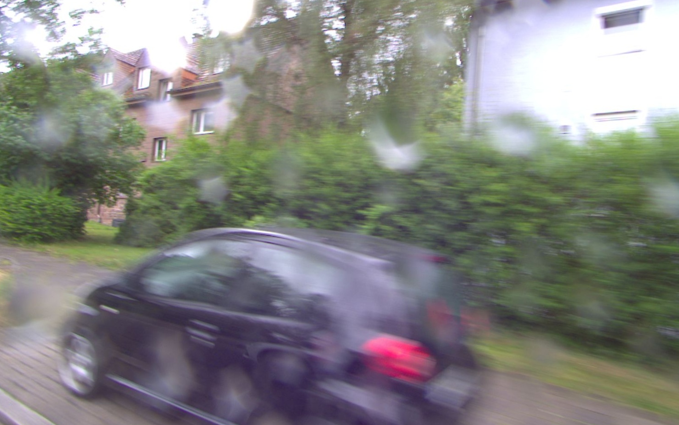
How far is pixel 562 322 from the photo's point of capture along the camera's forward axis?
633 cm

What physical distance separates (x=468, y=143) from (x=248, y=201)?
4.68 m

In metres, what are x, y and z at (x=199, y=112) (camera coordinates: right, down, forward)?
(-6.32, -4.35, 21.26)

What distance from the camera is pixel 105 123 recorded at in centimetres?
1345

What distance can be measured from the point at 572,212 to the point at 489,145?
1529 mm

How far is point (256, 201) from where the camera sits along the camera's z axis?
379 inches

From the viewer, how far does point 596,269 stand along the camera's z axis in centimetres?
578

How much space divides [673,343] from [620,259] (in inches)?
50.7

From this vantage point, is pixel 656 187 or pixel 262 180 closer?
pixel 656 187

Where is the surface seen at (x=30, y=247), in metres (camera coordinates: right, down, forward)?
(-7.95, 0.88, 12.10)

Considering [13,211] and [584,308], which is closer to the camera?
[584,308]

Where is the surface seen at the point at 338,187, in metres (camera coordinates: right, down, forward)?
(0.00, -0.45, 8.57)

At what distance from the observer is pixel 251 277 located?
2.78m

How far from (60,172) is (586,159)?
13.6 meters

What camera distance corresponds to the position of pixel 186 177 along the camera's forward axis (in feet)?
33.3

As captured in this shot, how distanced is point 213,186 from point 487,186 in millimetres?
6053

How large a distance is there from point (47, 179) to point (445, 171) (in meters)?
11.4

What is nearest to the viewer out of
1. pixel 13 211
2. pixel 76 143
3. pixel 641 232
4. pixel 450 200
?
pixel 641 232

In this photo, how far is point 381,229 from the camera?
26.1 ft

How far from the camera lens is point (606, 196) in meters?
5.83

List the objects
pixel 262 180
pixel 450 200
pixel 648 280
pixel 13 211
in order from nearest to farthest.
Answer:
1. pixel 648 280
2. pixel 450 200
3. pixel 262 180
4. pixel 13 211

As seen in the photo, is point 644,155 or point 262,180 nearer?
point 644,155

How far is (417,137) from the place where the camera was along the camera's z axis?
26.3 ft
